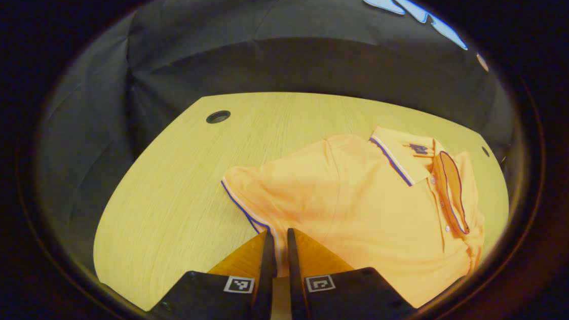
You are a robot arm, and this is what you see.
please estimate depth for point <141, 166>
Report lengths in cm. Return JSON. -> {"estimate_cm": 23.0}
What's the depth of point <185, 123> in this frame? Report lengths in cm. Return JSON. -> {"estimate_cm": 33.0}
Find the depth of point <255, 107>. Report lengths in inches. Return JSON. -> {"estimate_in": 14.4}
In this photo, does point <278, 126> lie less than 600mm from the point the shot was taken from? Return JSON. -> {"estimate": true}
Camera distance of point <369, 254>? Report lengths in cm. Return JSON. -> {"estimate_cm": 12.3}
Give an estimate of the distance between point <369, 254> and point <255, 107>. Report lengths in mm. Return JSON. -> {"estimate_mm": 385}
